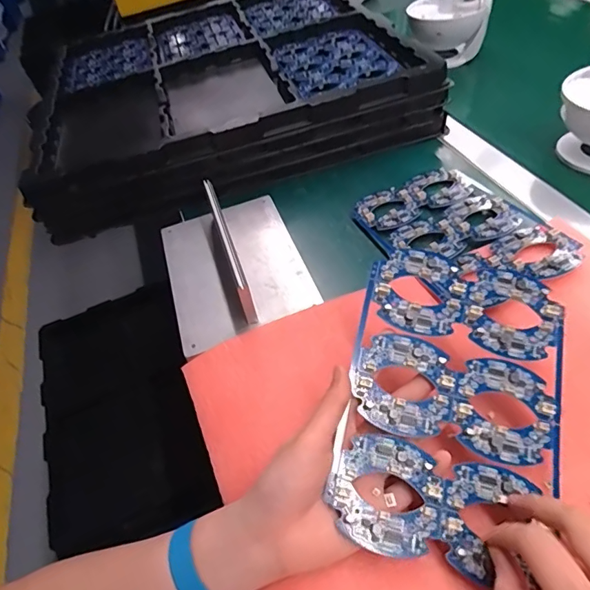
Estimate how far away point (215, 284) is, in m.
0.439
